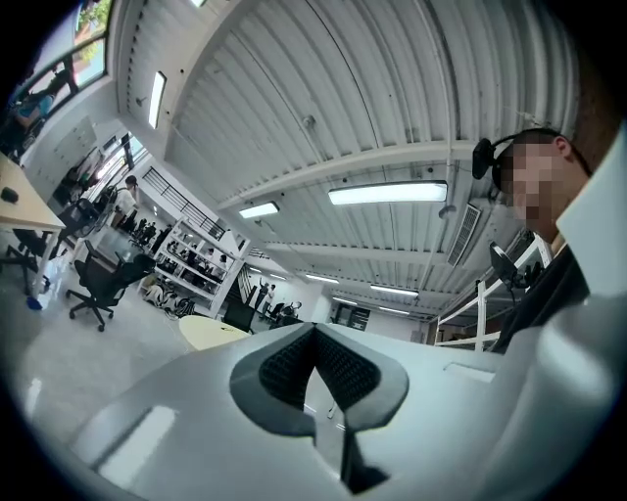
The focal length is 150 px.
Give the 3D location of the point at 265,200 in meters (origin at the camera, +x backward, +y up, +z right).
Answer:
(-2.851, 1.011, -0.919)

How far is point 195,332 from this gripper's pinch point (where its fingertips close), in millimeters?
1319

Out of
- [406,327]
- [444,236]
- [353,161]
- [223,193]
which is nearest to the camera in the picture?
[353,161]

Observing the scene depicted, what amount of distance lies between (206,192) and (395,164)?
4.305 metres

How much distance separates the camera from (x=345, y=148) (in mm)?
1421

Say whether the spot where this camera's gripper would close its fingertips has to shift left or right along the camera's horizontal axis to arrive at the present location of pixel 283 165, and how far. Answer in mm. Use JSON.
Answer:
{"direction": "left", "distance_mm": 388}

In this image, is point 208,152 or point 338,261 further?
point 338,261

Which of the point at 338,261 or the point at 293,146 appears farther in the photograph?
the point at 338,261

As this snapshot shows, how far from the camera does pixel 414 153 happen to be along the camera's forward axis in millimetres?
1003

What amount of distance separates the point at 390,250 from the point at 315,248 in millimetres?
1745

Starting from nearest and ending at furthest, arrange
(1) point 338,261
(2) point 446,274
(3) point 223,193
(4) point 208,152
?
(4) point 208,152, (2) point 446,274, (3) point 223,193, (1) point 338,261

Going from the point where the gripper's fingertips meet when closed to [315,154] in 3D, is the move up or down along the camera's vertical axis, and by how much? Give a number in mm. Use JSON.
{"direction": "up", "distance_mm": 1208}

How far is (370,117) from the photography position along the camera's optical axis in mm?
1035

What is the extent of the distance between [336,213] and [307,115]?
59.76 inches

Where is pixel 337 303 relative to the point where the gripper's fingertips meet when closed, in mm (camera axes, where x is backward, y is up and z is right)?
(-6980, -2666, 1352)

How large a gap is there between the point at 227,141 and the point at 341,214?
2163mm

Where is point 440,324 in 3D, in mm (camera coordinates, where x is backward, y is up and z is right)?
(-2216, -1508, 2616)

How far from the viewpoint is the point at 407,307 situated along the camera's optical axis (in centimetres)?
497.6

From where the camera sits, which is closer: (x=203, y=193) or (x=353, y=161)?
(x=353, y=161)

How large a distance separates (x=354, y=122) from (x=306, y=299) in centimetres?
617.1

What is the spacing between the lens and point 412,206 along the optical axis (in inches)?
66.37

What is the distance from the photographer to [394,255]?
250.7 centimetres

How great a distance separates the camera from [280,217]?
128.04 inches

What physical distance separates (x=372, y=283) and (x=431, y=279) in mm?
1826

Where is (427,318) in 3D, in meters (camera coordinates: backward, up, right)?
(-4.726, -2.784, 4.728)

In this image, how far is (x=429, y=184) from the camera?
3.305 feet

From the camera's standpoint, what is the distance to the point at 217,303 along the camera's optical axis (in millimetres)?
3570
